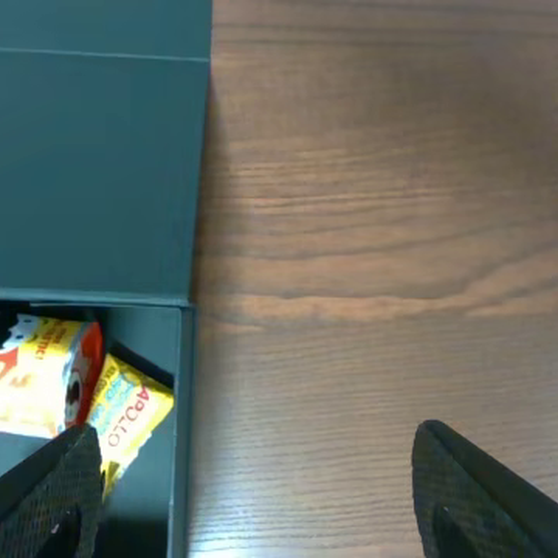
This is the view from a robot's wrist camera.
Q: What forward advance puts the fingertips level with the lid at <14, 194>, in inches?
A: 7.9 in
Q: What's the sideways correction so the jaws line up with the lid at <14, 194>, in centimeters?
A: left by 13.3 cm
